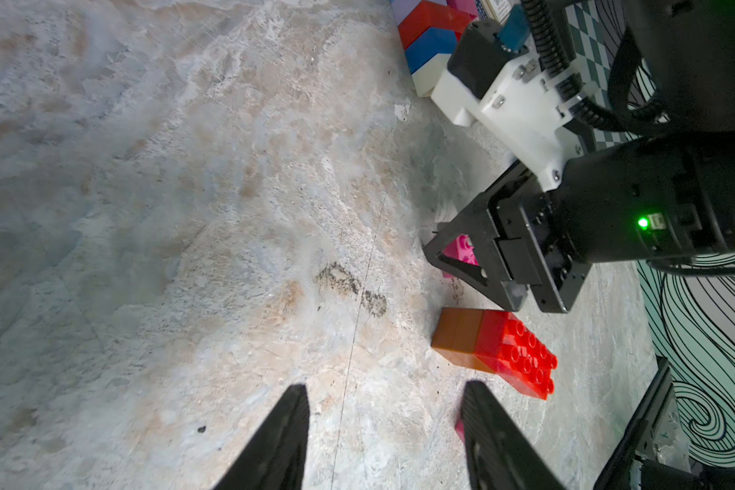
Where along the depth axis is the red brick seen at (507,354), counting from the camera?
19 cm

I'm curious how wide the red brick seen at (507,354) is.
3 cm

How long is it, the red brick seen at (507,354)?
7 cm

